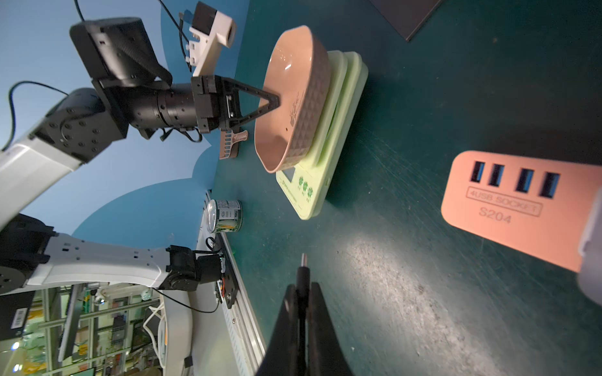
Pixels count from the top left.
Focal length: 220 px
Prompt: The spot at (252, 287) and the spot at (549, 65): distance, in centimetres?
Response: Approximately 49 centimetres

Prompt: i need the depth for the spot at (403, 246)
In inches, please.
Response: Approximately 8 inches

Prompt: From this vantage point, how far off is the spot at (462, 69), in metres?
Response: Approximately 0.17 metres

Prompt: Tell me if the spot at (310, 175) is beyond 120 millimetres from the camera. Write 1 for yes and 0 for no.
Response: 1

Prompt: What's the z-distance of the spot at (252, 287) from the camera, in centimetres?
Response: Approximately 46 centimetres

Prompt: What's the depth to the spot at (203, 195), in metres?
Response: Approximately 0.81 metres

